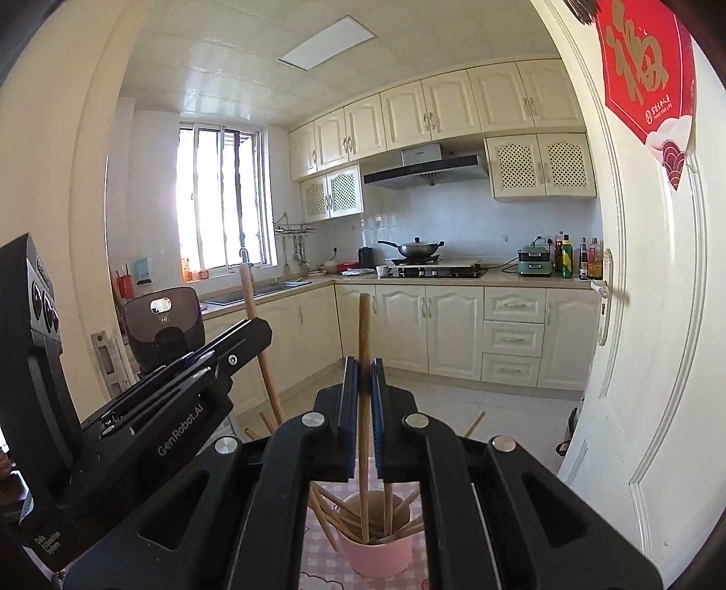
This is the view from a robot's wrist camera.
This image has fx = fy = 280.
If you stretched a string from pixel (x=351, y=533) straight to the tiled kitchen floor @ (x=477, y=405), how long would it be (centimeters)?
About 162.5 cm apart.
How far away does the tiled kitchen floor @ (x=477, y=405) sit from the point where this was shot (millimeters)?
About 1567 mm.
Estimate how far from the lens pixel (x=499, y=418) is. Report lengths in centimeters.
Somewhere near 139.0 cm.
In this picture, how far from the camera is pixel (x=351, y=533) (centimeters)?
That's 19.4 cm.
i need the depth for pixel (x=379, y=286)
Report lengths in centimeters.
Somewhere near 204.5 cm.
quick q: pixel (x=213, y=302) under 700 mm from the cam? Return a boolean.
false
